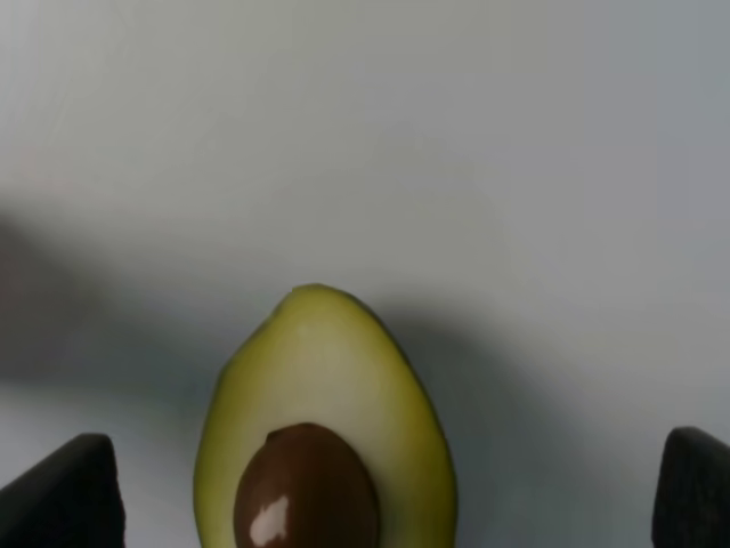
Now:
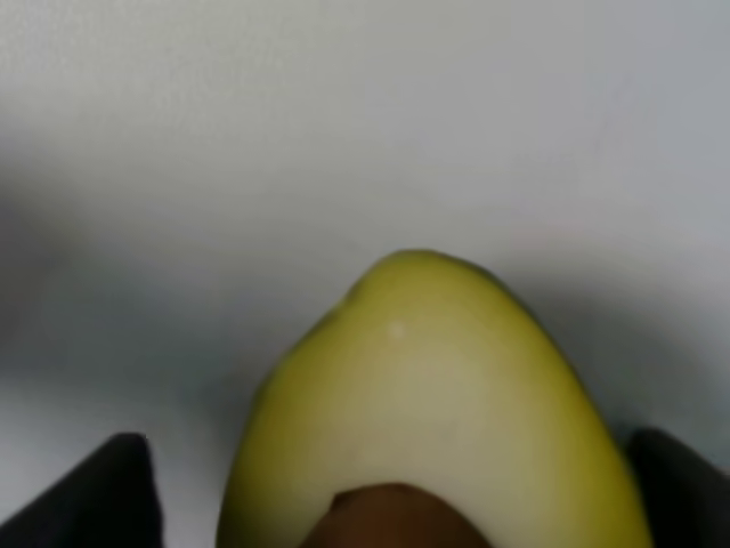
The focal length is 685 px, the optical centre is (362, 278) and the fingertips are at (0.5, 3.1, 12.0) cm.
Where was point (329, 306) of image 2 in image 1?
[263, 319]
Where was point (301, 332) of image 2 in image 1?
[247, 336]
